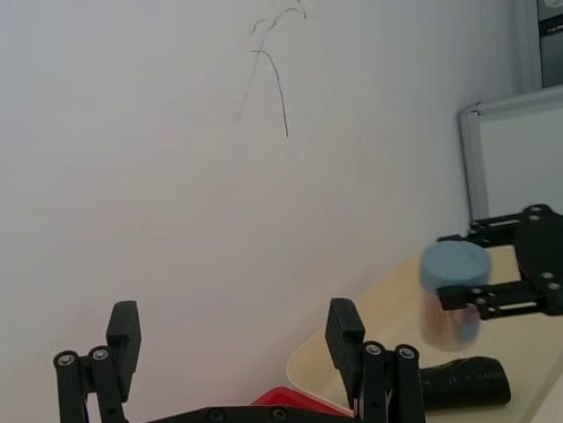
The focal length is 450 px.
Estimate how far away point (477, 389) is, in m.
0.444
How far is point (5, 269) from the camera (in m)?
0.389
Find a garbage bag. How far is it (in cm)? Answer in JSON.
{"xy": [461, 381], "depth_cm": 45.3}
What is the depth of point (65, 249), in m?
0.418
